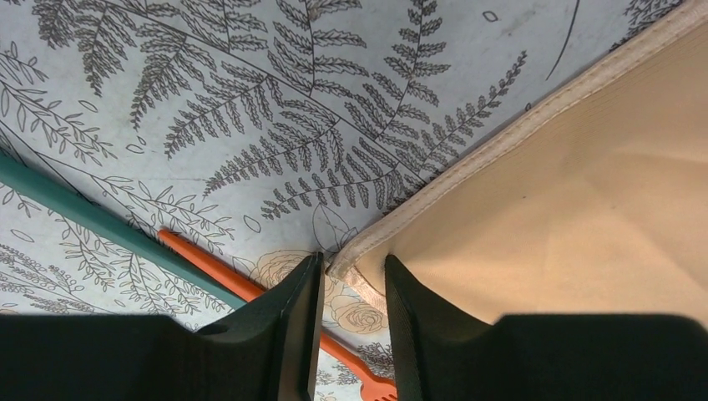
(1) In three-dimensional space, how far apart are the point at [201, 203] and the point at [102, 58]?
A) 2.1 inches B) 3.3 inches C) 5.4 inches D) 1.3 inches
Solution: A
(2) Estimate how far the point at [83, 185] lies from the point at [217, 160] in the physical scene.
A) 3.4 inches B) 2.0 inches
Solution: B
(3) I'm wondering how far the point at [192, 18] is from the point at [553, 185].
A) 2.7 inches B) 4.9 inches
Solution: B
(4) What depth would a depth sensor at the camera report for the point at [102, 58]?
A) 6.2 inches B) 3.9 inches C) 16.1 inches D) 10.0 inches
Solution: B
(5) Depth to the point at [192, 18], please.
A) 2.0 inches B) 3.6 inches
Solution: B
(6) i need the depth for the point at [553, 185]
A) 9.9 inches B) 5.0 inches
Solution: B
